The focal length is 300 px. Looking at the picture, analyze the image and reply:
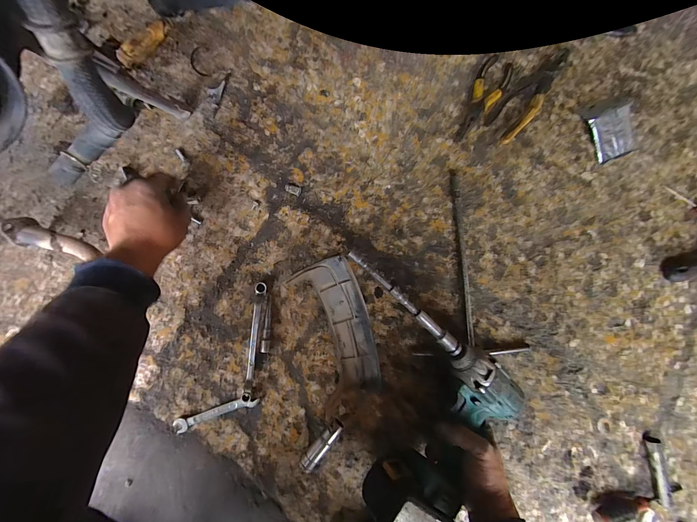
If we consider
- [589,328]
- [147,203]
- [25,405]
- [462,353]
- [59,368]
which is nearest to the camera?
[25,405]

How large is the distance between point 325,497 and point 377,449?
0.099 metres

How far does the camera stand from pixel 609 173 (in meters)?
0.512

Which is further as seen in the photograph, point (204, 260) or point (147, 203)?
point (204, 260)

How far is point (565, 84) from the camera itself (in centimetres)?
51.4

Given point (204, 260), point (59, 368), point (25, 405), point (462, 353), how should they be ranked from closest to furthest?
1. point (25, 405)
2. point (59, 368)
3. point (462, 353)
4. point (204, 260)

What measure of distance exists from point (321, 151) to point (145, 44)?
299 mm

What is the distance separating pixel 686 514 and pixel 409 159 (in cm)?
73.4

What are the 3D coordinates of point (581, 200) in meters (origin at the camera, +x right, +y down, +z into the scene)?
(0.394, -0.103, 0.502)

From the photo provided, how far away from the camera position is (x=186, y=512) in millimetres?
411

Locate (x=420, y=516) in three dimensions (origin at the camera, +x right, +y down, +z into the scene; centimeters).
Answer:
(8.4, 30.0, 34.8)

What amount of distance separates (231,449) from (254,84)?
547 millimetres

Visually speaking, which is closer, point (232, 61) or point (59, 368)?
point (59, 368)

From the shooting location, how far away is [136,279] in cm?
28.1

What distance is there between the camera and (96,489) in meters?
0.398

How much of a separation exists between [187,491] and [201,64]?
0.631m

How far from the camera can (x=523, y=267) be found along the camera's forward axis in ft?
1.593

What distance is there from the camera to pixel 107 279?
267 mm

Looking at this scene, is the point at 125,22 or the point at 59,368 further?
the point at 125,22

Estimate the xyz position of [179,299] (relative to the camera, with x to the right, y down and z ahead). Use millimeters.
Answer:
(-245, 56, 430)

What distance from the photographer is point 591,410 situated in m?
0.481

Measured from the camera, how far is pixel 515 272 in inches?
19.05

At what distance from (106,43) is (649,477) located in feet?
3.588
